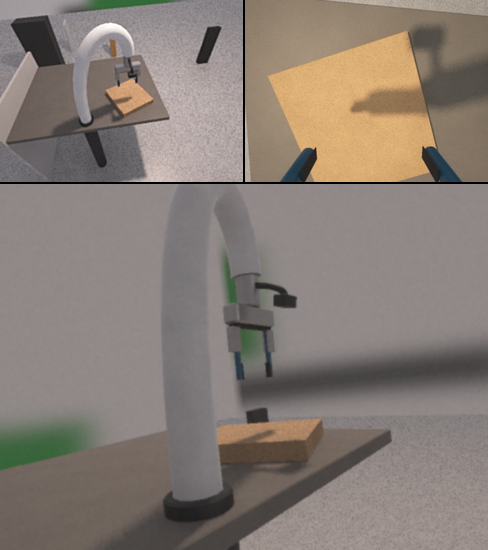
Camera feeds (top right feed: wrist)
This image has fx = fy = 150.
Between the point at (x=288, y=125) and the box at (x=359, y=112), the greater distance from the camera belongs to the point at (x=288, y=125).
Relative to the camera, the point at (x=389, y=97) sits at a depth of 0.252 m.
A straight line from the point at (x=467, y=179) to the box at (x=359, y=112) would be 0.286 m long.
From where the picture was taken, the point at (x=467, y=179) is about 0.329 m away.
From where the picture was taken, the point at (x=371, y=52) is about 0.238 m away.
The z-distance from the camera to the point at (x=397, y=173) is 0.281 m.
